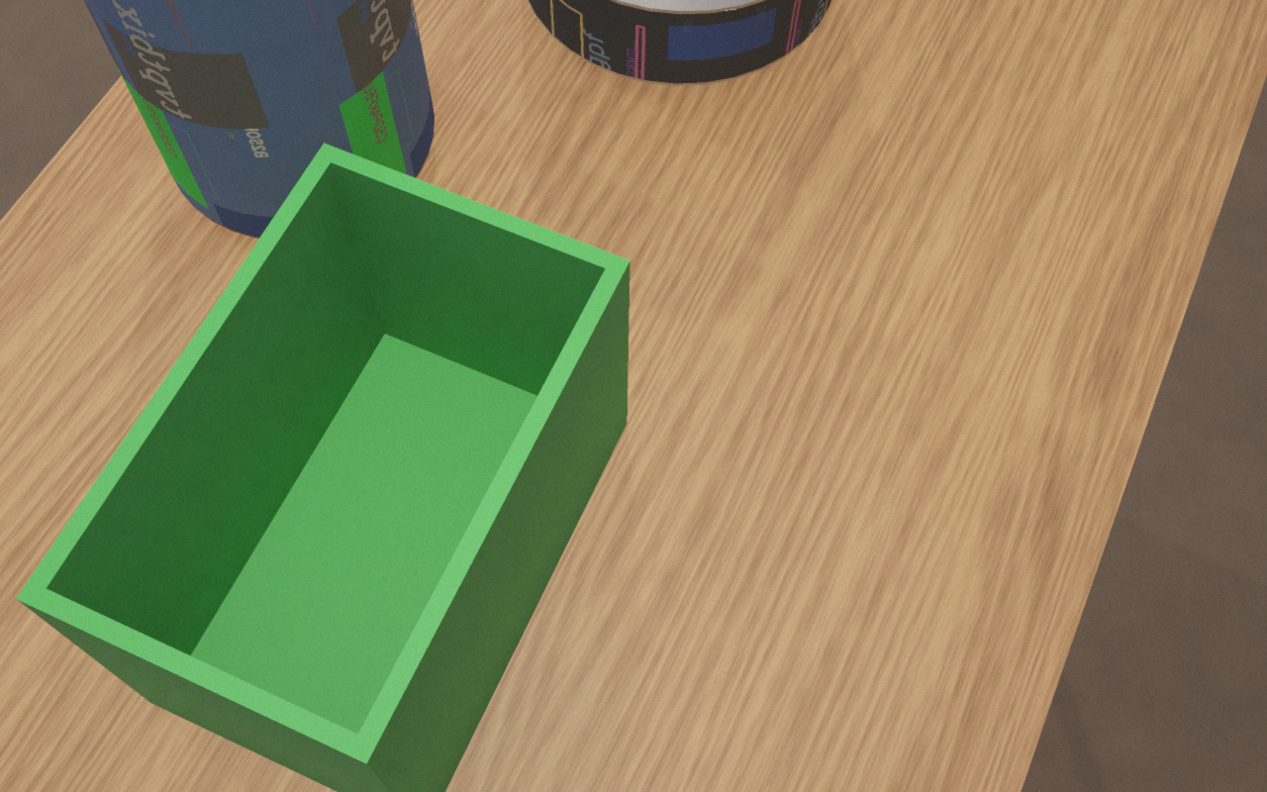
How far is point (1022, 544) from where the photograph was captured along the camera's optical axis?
290 mm

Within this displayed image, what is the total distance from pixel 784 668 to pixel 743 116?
0.142 meters

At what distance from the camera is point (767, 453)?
0.299 meters

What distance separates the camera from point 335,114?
0.932 feet

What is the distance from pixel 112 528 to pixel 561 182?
148 millimetres

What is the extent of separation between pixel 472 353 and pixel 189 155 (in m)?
0.076

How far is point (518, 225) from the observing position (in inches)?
9.59

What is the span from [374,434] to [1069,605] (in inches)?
6.09

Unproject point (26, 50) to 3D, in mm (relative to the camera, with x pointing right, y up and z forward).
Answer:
(-415, 236, 916)

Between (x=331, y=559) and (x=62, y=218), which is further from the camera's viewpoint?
(x=62, y=218)

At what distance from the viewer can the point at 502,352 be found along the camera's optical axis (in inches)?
11.40

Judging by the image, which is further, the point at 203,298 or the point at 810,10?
the point at 810,10

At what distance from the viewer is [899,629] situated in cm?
28.1

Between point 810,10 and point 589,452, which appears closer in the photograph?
point 589,452

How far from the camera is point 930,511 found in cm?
29.3

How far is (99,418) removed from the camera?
0.301m

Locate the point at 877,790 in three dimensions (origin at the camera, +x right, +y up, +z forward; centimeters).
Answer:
(4.9, -7.9, 26.7)
